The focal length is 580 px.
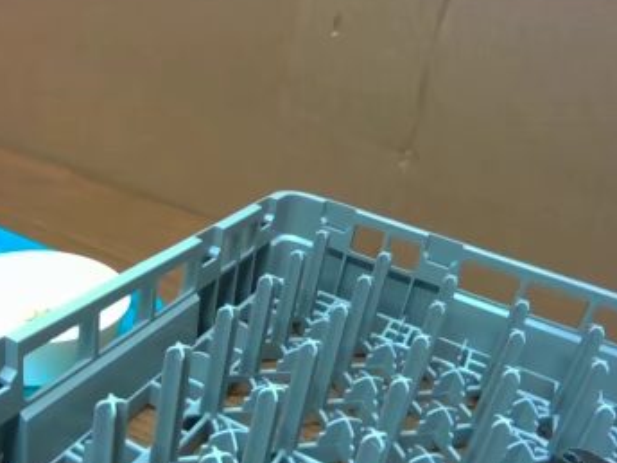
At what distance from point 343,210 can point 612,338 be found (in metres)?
0.24

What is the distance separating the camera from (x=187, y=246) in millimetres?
378

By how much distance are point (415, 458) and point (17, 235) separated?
15.64 inches

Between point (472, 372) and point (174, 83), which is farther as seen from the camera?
point (174, 83)

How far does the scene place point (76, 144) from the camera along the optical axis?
766mm

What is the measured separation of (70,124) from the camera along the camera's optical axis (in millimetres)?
761

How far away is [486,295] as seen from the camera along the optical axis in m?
0.59

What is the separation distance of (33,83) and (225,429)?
0.61m

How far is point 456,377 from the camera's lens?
0.44 metres

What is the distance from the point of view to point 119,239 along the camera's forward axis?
1.970 feet

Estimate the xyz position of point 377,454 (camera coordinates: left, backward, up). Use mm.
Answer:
(-30, -254, -98)

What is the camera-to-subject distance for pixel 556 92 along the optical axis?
0.54 m

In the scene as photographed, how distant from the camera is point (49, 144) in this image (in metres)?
0.78

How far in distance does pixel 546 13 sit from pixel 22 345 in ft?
1.63

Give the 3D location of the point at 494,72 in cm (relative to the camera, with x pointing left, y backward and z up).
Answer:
(-17.0, -55.7, 14.6)

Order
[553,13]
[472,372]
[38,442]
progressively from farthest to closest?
[553,13], [472,372], [38,442]

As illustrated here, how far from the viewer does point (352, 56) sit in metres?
0.60

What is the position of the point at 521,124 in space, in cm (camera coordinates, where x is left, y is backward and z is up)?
(-19.6, -56.0, 9.8)

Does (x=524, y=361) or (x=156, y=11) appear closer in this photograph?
(x=524, y=361)

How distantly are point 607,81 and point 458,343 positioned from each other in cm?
26.2

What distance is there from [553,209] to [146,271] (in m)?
0.40

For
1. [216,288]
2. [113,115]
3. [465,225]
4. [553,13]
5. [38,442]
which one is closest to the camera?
[38,442]

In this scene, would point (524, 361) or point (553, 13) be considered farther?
point (553, 13)
